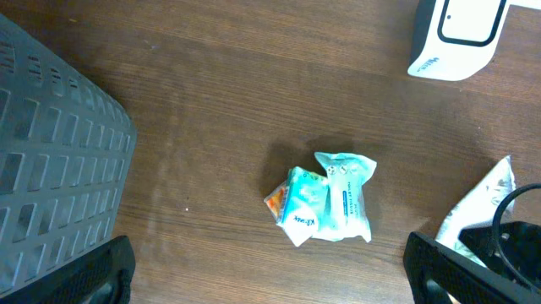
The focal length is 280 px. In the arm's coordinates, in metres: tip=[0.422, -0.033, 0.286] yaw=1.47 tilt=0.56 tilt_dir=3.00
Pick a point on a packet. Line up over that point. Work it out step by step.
Packet: at (350, 168)
Where the gripper would land: (265, 199)
Error right in the image ≈ 0.108 m
Error up in the image ≈ 0.041 m
Image right, in the arm's axes = (cos(yaw), sin(yaw)) = (cos(1.47), sin(1.47)) = (0.101, 0.995)
Image up, in the arm's axes = (-sin(yaw), cos(yaw)) = (-0.995, 0.101)
Move = error right × image right + error up × image up = 0.108 × (0.101, 0.995) + 0.041 × (-0.995, 0.101) = (-0.030, 0.112) m
New position = tip + move = (0.422, -0.033) + (-0.030, 0.112) = (0.392, 0.079) m
Length of the move = √((-0.030)² + 0.112²) = 0.116 m
Already lined up (within 0.02 m)? 0.116 ≥ 0.02, so no
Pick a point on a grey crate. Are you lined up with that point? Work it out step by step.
Grey crate: at (68, 133)
Where the gripper would land: (265, 199)
Error right in the image ≈ -0.167 m
Error up in the image ≈ 0.062 m
Image right, in the arm's axes = (cos(yaw), sin(yaw)) = (cos(1.47), sin(1.47)) = (0.101, 0.995)
Image up, in the arm's axes = (-sin(yaw), cos(yaw)) = (-0.995, 0.101)
Move = error right × image right + error up × image up = -0.167 × (0.101, 0.995) + 0.062 × (-0.995, 0.101) = (-0.079, -0.160) m
New position = tip + move = (0.422, -0.033) + (-0.079, -0.160) = (0.343, -0.193) m
Length of the move = √((-0.079)² + (-0.160)²) = 0.178 m
Lined up (within 0.02 m)? 0.178 ≥ 0.02, so no
